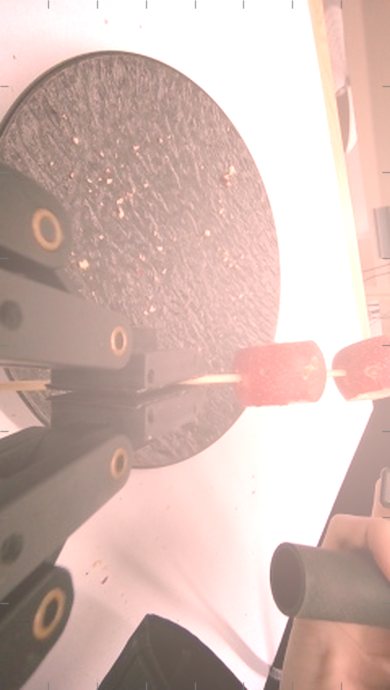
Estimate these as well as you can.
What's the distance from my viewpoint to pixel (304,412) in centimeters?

38

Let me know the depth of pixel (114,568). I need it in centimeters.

20

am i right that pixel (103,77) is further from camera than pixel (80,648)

Nope.

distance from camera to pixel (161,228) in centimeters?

20

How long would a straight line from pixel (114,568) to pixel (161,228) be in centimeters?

20

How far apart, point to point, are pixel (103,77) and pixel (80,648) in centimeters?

28

